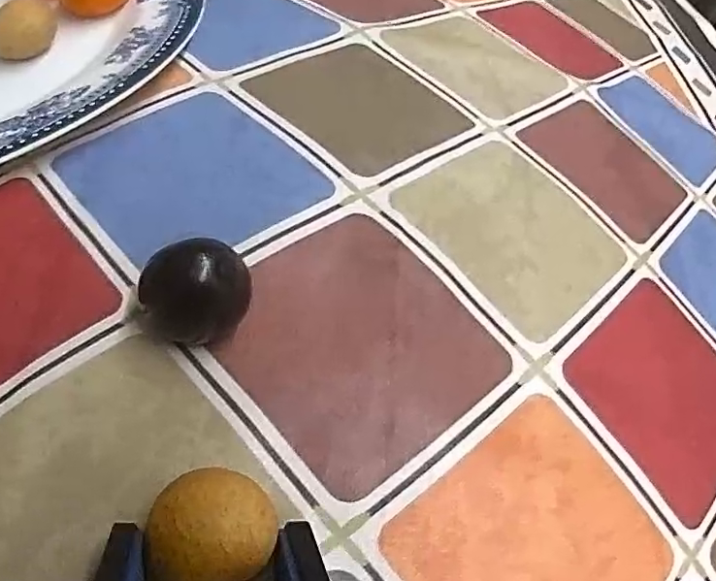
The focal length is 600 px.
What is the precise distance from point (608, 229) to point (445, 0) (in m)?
0.159

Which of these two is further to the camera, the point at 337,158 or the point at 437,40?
the point at 437,40

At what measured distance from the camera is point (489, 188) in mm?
206

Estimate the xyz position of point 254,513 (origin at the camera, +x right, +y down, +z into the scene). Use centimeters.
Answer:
(-1.9, 4.2, 10.6)

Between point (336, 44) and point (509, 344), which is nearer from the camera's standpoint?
point (509, 344)

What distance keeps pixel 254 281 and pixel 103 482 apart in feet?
0.222

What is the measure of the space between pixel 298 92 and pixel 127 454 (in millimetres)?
147

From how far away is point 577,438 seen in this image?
157 mm

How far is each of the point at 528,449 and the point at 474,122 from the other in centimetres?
13.1

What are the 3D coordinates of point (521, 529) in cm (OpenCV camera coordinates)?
(4.4, 5.7, 13.9)

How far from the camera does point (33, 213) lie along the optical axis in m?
0.161

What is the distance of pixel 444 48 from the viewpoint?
0.260 meters

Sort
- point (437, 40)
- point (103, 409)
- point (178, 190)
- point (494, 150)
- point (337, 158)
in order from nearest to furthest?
point (103, 409), point (178, 190), point (337, 158), point (494, 150), point (437, 40)

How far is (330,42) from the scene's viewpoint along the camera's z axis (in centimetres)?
24.3

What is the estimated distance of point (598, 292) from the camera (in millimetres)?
191

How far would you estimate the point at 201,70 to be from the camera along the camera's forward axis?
0.705ft

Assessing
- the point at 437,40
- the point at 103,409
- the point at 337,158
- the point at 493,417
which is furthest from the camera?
the point at 437,40

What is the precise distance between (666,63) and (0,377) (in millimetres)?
395

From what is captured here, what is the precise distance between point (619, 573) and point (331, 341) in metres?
0.101

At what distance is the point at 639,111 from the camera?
27.6 cm

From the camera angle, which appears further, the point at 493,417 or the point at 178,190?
the point at 178,190

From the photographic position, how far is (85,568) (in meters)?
0.109

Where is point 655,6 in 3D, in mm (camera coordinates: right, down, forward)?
(250, -230, 399)
